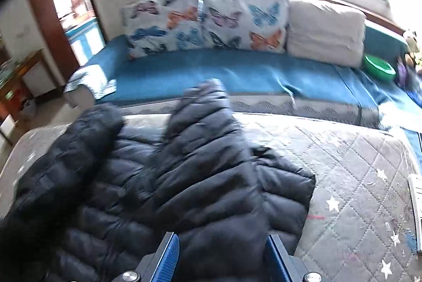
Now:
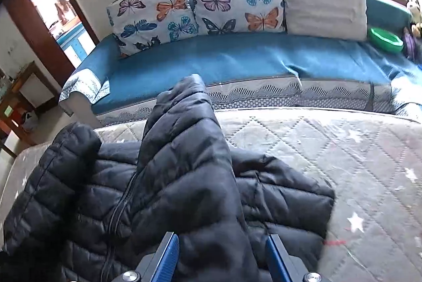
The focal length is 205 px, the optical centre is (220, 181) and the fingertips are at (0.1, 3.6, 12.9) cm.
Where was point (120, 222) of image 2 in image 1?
[139, 189]
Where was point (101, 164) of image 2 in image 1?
[121, 142]
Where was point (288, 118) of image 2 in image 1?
[282, 124]
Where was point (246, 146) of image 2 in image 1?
[247, 140]
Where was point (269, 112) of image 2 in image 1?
[267, 118]
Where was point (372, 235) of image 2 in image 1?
[347, 216]
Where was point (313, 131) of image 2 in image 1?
[301, 135]
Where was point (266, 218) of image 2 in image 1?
[263, 189]
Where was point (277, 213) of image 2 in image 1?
[272, 185]
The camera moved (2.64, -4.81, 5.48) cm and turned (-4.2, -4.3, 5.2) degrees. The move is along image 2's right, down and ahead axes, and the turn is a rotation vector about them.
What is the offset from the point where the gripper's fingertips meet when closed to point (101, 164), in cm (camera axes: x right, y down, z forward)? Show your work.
Same point in image 1: (121, 142)
Lens distortion: too large to triangulate
Depth ≈ 23.7 cm
Right of the camera ≈ -15.7 cm
Down from the camera ≈ -2.3 cm
From the fingertips = (right, down, depth) − fingertips = (-15.7, -2.3, 23.7) − (0.1, 3.6, 12.9) = (-15.8, -5.9, 10.8) cm
Would closing now pinch that exact spot? no
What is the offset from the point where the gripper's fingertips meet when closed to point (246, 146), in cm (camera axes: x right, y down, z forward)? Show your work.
Same point in image 1: (247, 140)
Lens distortion: small
Corrected for the turn = (247, 140) rotated by (4.2, 4.3, -5.2) degrees = (259, 120)
Disparity in y = 120 − 146 = -26 px
Pixels from centre = 120 − 181 = -61 px
Depth = (focal length × move down − pixels from centre × move ahead) ÷ disparity = (205 × (-4.81) − (-61) × 5.48) ÷ (-26) = (-986.05 − (-334.28)) ÷ (-26) = -651.77 ÷ (-26) = 25.1 cm
Right of the camera ≈ 3.3 cm
Down from the camera ≈ -4.4 cm
From the fingertips = (right, down, depth) − fingertips = (3.3, -4.4, 25.1) − (0.1, 3.6, 12.9) = (3.2, -8.0, 12.2) cm
Would closing now pinch that exact spot? no
